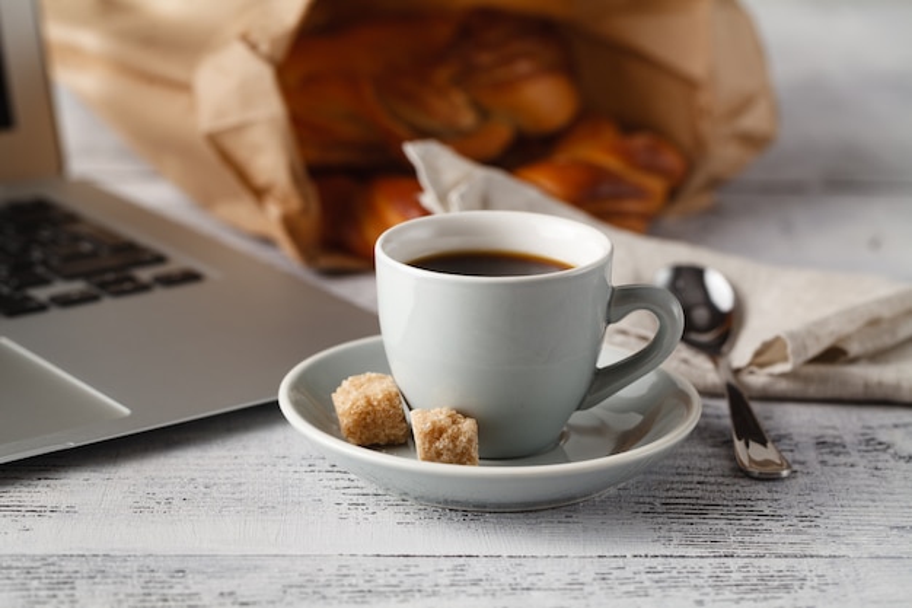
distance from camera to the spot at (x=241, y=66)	27.2 inches.
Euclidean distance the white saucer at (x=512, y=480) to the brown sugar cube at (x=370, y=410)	2.3 inches.
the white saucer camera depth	18.5 inches.
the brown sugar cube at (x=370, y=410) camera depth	20.0 inches.
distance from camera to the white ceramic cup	19.4 inches.
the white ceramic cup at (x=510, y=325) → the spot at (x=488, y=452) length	1.8 inches.
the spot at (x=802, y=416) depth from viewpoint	22.6 inches.
